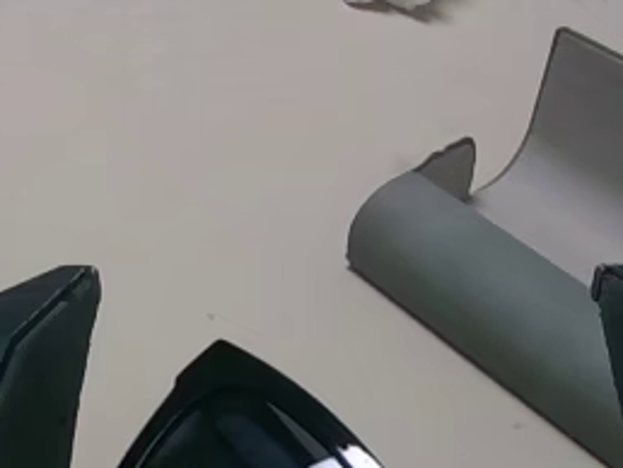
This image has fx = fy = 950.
Q: What distance separates the surface at (x=418, y=13) from the surface at (x=435, y=145) (millimeters)? No need to be exact. Just the number.
A: 98
Q: depth from camera for the surface at (x=418, y=13)
Use millimeters. No need to be exact. Just the number.
A: 396
Q: Is the surface at (x=520, y=22) nearer the camera than the surface at (x=230, y=129) is?
A: no
Q: Depth comparison between the surface at (x=435, y=145) and the surface at (x=6, y=384): which is farther?
A: surface at (x=435, y=145)
Q: Say which is more distant from the camera: the surface at (x=8, y=464) or the surface at (x=298, y=215).
A: surface at (x=298, y=215)
